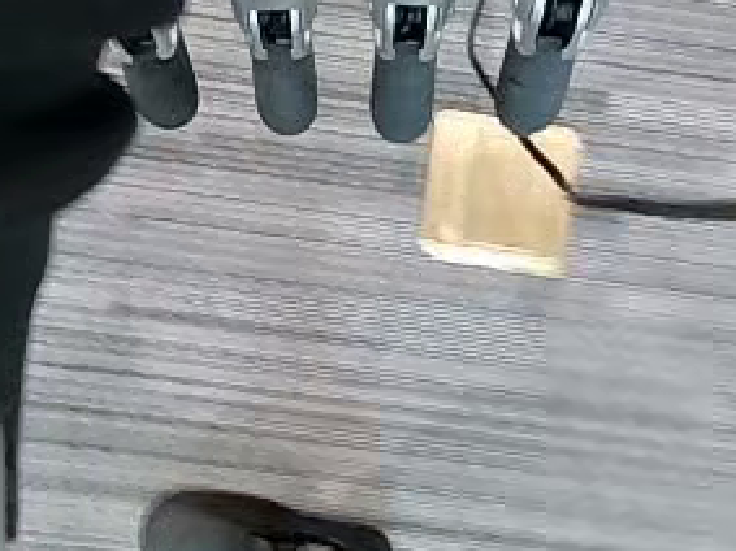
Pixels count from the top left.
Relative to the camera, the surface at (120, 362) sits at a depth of 55.7 centimeters.
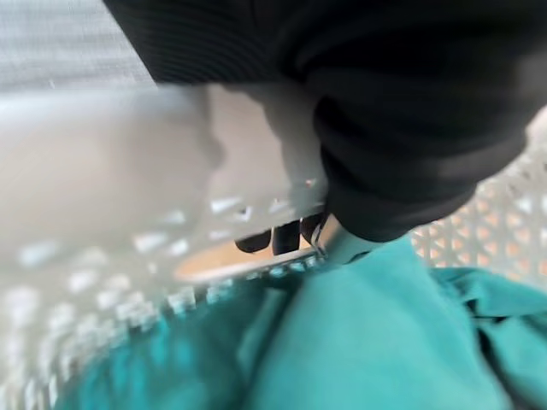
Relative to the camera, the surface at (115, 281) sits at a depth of 7.0 centimeters.
